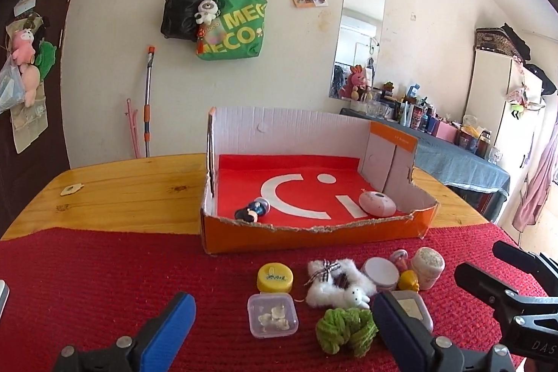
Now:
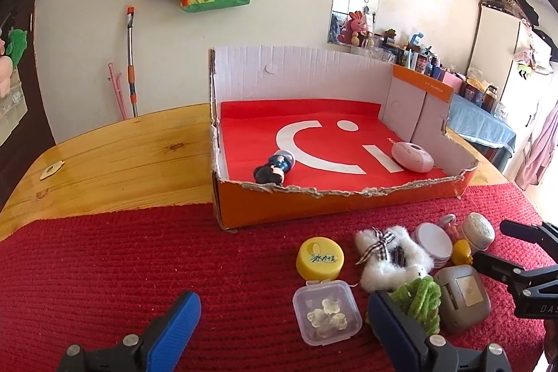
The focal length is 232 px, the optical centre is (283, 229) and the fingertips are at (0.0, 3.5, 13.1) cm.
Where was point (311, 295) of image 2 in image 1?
[262, 302]
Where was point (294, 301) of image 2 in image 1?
[248, 305]
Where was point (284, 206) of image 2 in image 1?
[251, 238]
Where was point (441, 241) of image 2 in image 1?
[386, 271]
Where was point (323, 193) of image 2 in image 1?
[277, 228]
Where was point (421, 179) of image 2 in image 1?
[370, 220]
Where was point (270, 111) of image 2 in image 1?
[260, 164]
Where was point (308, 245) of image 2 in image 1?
[266, 268]
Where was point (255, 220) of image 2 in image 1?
[230, 248]
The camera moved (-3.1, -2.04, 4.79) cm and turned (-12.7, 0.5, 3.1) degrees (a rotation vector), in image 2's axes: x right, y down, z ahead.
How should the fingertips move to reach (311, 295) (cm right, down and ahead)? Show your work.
Same point in image 1: (262, 302)
Lens distortion: small
Corrected for the turn = (262, 302) rotated by (12.7, -0.5, -3.1) degrees = (263, 249)
Shift in x = 263 - 311 = -48 px
Pixels from centre = 263 - 283 = -20 px
Depth = (focal length * move right - pixels from centre * move ahead) / shift = (232 * (-3.1) - (-20) * 4.79) / (-48) = (-719.2 - (-95.8)) / (-48) = -623.4 / (-48) = 13.0 cm
Right of the camera = (x - centre x) * depth / focal length = (311 - 283) * 13.0 / 232 = 1.6 cm
Down from the camera = (y - centre y) * depth / focal length = (295 - 229) * 13.0 / 232 = 3.7 cm
From the fingertips = (right, down, depth) - fingertips = (1.6, 3.7, 13.0) - (0.0, 3.5, 13.1) = (1.6, 0.2, -0.1) cm
Is that point where the fingertips would close? yes
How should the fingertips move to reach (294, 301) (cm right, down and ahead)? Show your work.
Same point in image 1: (248, 305)
Lens distortion: small
Corrected for the turn = (248, 305) rotated by (12.7, -0.5, -3.1) degrees = (250, 253)
Shift in y = 253 - 301 = -48 px
Pixels from centre = 253 - 229 = 24 px
Depth = (focal length * move down - pixels from centre * move ahead) / shift = (232 * (-2.04) - 24 * 4.79) / (-48) = (-473.28 - 114.96) / (-48) = -588.24 / (-48) = 12.3 cm
Right of the camera = (x - centre x) * depth / focal length = (294 - 283) * 12.3 / 232 = 0.6 cm
Down from the camera = (y - centre y) * depth / focal length = (301 - 229) * 12.3 / 232 = 3.8 cm
From the fingertips = (right, down, depth) - fingertips = (0.6, 3.8, 12.3) - (0.0, 3.5, 13.1) = (0.6, 0.3, -0.8) cm
Is that point where the fingertips would close? yes
